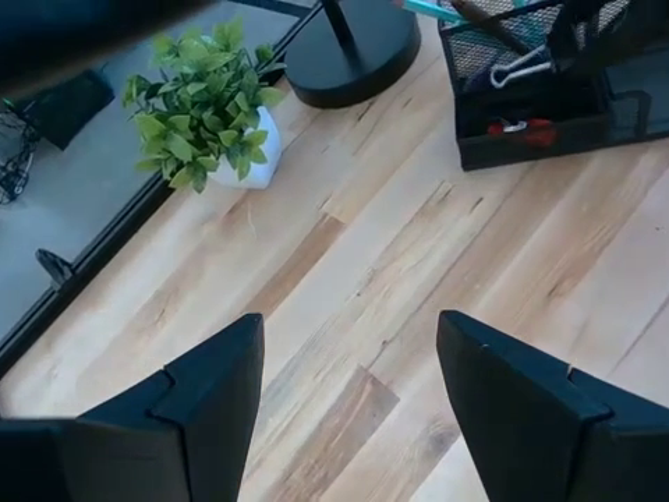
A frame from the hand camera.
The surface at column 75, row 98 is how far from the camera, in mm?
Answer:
Its depth is about 2575 millimetres.
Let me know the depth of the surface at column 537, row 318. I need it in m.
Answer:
It's about 0.306 metres away.
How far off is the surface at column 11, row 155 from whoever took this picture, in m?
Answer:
Estimated at 2.745 metres.
